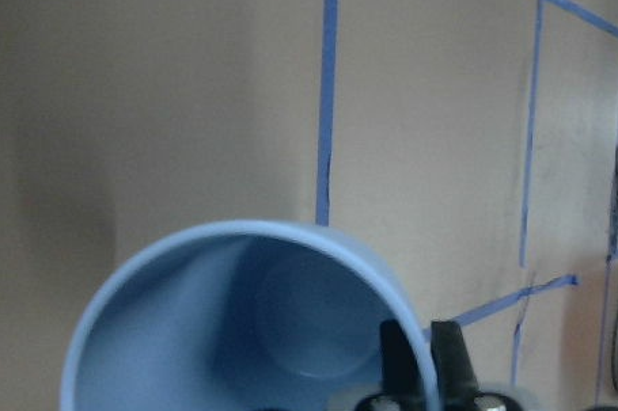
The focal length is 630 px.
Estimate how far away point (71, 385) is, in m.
0.14
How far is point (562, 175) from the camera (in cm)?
45.0
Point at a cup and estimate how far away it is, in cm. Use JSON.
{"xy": [234, 319], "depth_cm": 20.9}
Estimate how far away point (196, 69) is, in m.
0.24
